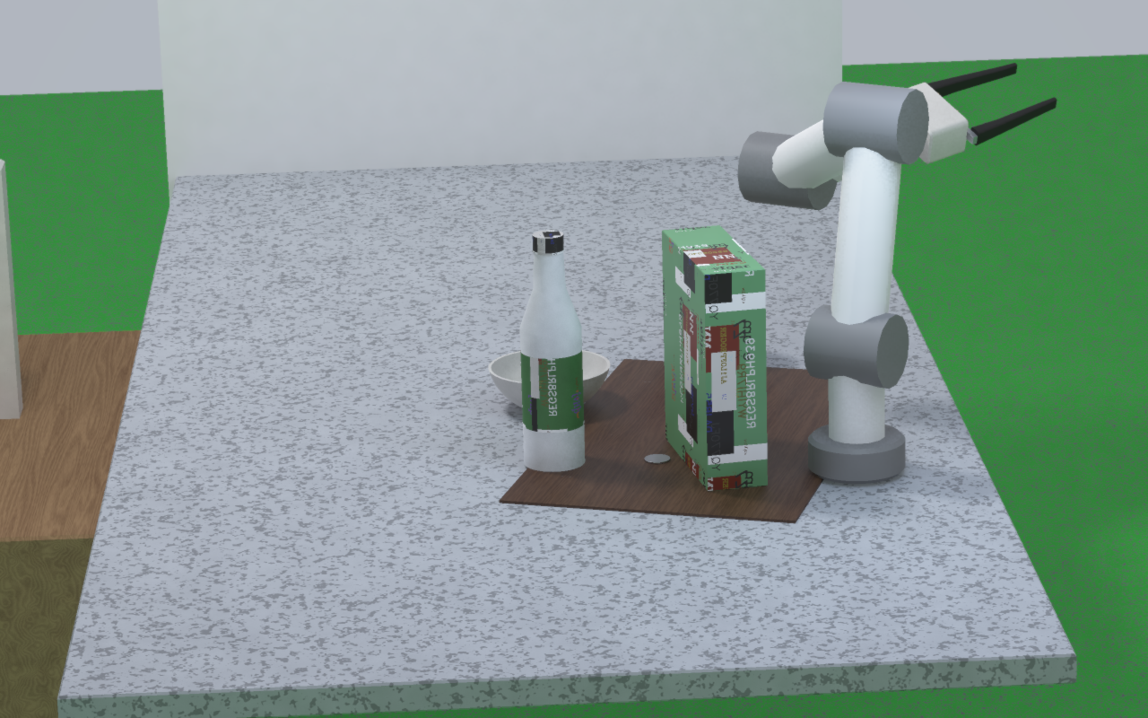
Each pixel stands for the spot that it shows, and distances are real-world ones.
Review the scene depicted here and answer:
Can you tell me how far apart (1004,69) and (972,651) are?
2.989 feet

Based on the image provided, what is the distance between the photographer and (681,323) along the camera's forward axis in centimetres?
354.5

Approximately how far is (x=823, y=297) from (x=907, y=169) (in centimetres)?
318.2

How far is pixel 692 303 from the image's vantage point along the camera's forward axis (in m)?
3.491

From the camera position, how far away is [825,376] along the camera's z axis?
3.514 meters

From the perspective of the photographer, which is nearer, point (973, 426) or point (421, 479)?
point (421, 479)

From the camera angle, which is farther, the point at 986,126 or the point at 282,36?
the point at 282,36

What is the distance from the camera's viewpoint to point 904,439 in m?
3.535

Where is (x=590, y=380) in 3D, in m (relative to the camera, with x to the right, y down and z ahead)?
(0.017, 0.021, 3.716)

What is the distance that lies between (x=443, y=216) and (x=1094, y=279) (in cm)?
225.3

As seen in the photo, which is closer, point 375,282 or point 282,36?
point 375,282

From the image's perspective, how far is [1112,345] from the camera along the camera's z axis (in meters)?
6.106

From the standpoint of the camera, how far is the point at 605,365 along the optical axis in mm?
3766

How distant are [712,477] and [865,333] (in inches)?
7.85

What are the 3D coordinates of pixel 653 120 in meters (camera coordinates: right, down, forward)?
(0.103, -0.308, 4.749)

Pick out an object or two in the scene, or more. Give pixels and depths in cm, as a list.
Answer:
- bottle (552, 364): 353.5 cm

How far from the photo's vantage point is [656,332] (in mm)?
4017

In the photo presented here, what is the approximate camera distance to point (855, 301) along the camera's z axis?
3.483 metres
